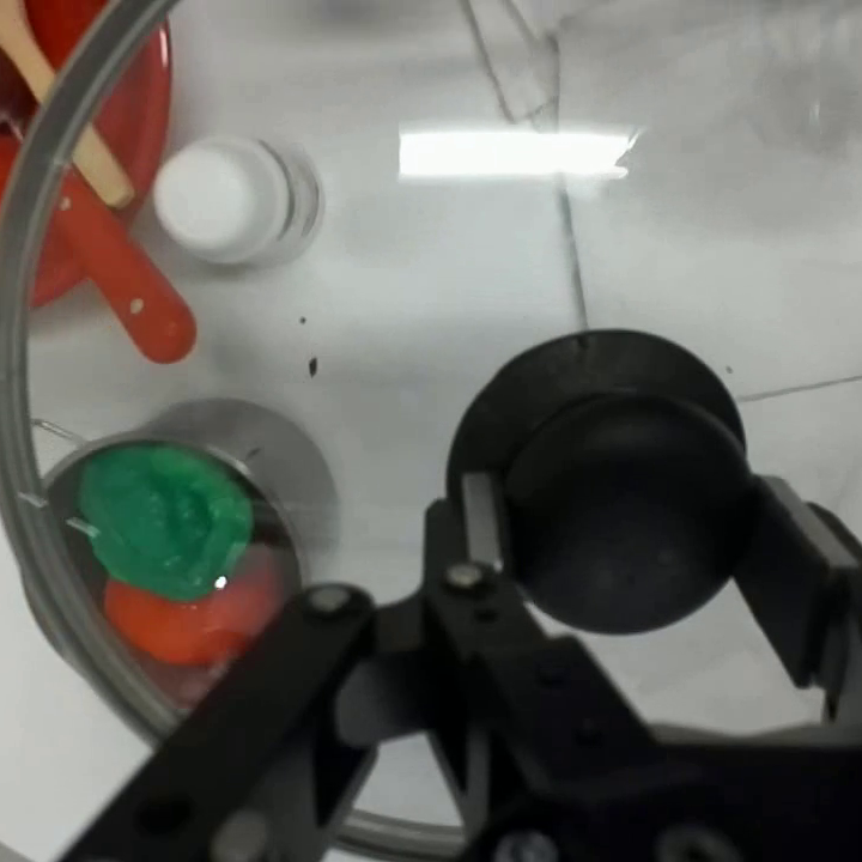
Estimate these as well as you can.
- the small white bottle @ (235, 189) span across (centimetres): 4
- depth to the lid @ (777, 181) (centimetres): 30
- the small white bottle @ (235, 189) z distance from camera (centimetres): 26
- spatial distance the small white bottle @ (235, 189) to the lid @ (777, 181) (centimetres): 18
